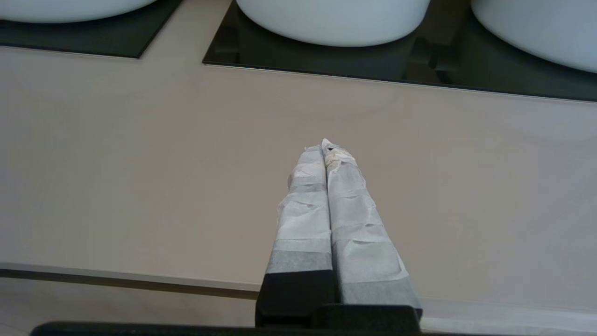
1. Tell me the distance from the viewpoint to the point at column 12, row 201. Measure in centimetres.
25.0 cm.
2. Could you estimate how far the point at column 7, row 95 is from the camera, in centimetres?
32.7 cm.
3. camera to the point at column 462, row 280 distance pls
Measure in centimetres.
22.2 cm.
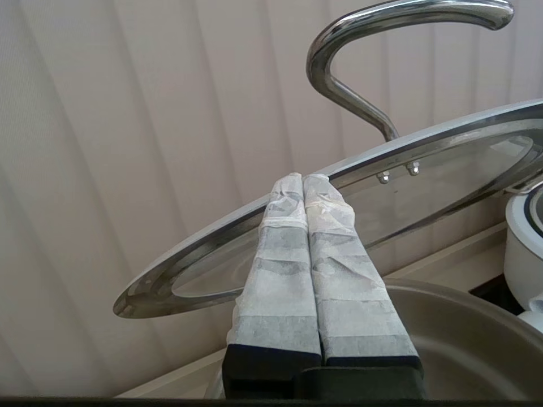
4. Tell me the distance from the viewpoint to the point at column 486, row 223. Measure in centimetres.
65.3 cm.
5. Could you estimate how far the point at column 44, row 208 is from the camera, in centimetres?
38.9 cm.
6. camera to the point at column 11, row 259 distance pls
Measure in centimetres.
39.4 cm.
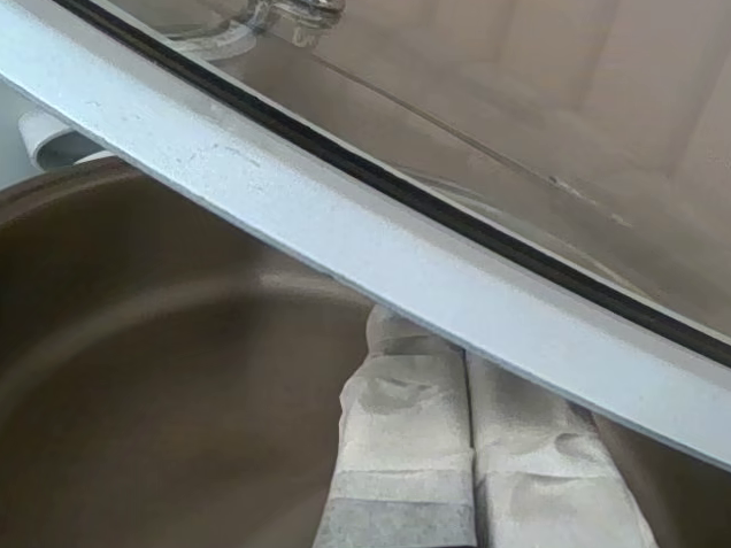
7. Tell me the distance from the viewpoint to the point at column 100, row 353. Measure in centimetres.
34.4 cm.
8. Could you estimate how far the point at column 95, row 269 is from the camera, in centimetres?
34.3 cm.
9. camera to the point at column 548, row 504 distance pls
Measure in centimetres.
7.9 cm.
